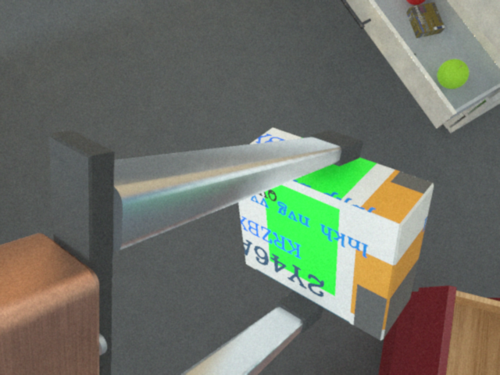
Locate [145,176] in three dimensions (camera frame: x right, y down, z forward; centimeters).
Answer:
(-2.4, -0.3, 10.4)

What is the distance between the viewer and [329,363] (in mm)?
1245

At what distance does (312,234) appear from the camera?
0.193 meters

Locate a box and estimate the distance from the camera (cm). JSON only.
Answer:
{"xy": [341, 237], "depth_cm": 18.2}

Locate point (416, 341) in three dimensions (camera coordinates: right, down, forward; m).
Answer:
(0.274, 0.252, 0.751)

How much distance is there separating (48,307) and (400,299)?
0.155 meters

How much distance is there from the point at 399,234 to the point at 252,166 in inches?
2.54

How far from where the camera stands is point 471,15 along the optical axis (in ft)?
3.370

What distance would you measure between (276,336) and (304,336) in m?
1.125

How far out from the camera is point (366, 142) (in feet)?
4.630

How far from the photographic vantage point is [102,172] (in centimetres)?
9.1

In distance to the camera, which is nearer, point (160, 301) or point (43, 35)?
point (160, 301)

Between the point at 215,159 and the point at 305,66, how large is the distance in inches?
55.08

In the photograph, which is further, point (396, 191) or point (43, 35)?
point (43, 35)

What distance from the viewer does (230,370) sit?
0.575 feet

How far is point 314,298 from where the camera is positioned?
217 mm

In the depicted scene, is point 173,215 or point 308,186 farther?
point 308,186

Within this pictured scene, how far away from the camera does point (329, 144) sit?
0.577ft
